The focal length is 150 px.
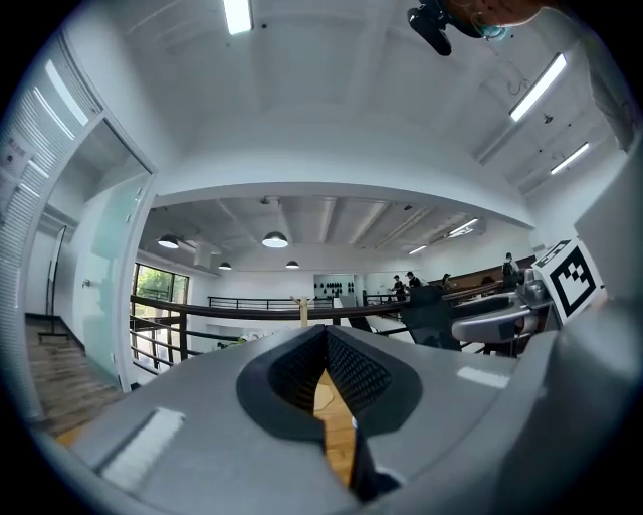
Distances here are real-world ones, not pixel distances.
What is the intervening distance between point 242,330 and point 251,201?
6.582m

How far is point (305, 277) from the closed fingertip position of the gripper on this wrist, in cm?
691.2

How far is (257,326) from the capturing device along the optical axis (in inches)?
241.11

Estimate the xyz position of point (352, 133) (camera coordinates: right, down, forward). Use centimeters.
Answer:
(37.5, -156.6, 165.6)

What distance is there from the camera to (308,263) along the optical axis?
692.8 cm

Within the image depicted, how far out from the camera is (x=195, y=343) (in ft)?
14.318

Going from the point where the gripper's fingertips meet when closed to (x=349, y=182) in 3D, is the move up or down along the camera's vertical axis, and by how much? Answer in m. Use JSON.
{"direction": "up", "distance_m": 0.744}

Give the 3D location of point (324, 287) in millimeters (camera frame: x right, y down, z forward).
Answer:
(29, 1625, 7075)

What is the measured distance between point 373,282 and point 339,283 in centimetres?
169.4

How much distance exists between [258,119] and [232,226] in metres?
3.814

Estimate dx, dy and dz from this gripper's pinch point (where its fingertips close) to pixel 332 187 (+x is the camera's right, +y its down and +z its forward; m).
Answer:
(0.078, -0.708, 1.330)

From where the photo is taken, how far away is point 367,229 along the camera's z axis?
216.24 inches

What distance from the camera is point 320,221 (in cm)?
515.9

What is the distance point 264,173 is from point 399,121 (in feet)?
7.941

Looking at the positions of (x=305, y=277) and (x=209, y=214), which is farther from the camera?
(x=305, y=277)

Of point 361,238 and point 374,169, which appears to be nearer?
point 374,169

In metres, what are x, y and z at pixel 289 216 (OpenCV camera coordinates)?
(-1.070, -1.159, 4.688)

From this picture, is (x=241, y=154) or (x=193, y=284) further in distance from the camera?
(x=193, y=284)

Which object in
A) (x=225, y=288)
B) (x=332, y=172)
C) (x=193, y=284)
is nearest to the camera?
(x=332, y=172)

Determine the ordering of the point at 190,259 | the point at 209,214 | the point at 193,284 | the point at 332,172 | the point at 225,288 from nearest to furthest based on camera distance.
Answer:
the point at 332,172
the point at 209,214
the point at 190,259
the point at 193,284
the point at 225,288

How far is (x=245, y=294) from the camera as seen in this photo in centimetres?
634.9

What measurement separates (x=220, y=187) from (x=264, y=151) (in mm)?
637

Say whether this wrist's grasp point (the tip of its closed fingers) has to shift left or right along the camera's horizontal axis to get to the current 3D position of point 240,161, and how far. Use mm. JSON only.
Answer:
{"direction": "left", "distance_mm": 917}

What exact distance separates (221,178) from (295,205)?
2.926 meters

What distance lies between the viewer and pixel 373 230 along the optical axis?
224.24 inches

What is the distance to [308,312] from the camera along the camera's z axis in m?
1.094

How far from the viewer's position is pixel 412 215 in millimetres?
4546
